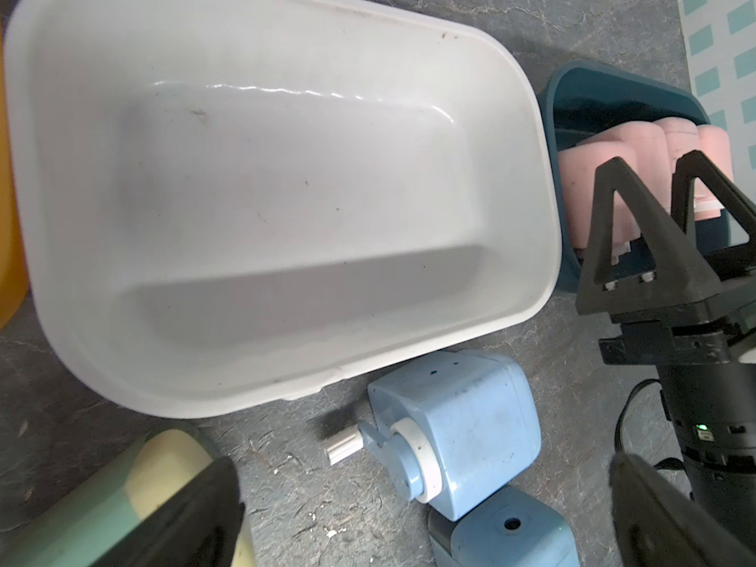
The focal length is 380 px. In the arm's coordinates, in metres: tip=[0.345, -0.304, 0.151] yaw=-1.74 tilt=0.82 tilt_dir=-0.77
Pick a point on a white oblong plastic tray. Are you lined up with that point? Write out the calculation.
White oblong plastic tray: at (284, 173)
Spot straight below the gripper: (293, 404)
Offset right in the picture ≈ -0.014 m
Offset up in the picture ≈ 0.122 m
Picture right, in the arm's axes = (cos(yaw), sin(yaw)) = (cos(-1.74), sin(-1.74)) = (-0.168, -0.986)
Picture up, in the arm's axes = (-sin(yaw), cos(yaw)) = (0.986, -0.168)
Move = offset right × picture right + offset up × picture up = -0.014 × (-0.168, -0.986) + 0.122 × (0.986, -0.168) = (0.123, -0.007) m
Target = tip + move = (0.345, -0.304) + (0.123, -0.007) = (0.468, -0.311) m
Length of the move = √(0.123² + (-0.007)²) = 0.123 m
Lined up (within 0.02 m)? 0.123 ≥ 0.02, so no
